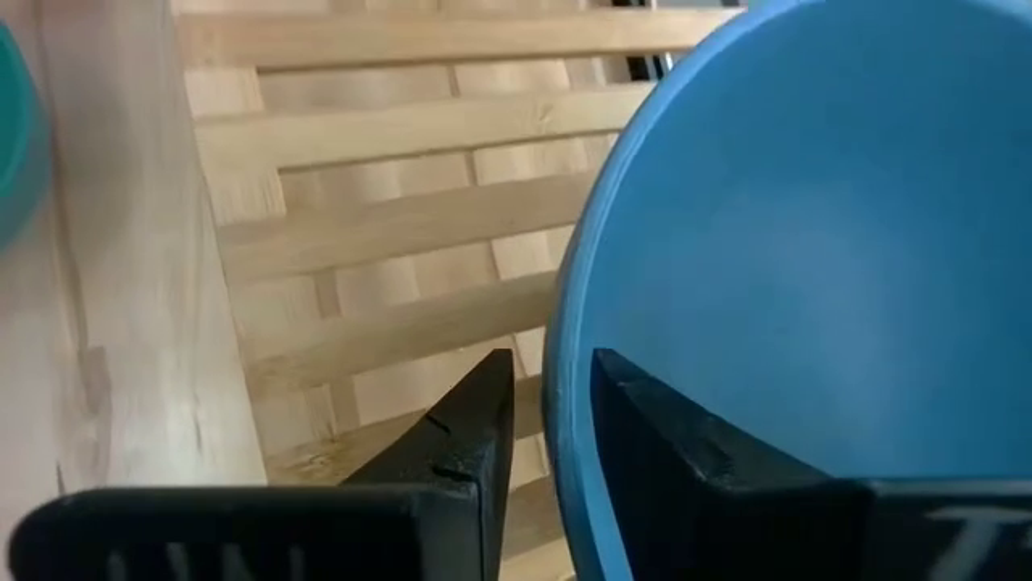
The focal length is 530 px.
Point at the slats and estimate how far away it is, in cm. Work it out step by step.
Pixel: (355, 218)
Opposite edges: (405, 196), (414, 252)
Size in the image = √((414 - 405)² + (252 - 196)²) = 57 px
Physical size ≈ 1.5 cm
Depth = focal length · physical size / size in the image = 530 · 1.5 / 57 = 13.9 cm
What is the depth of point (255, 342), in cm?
11.9
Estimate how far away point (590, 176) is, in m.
0.16
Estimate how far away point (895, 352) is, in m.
0.15
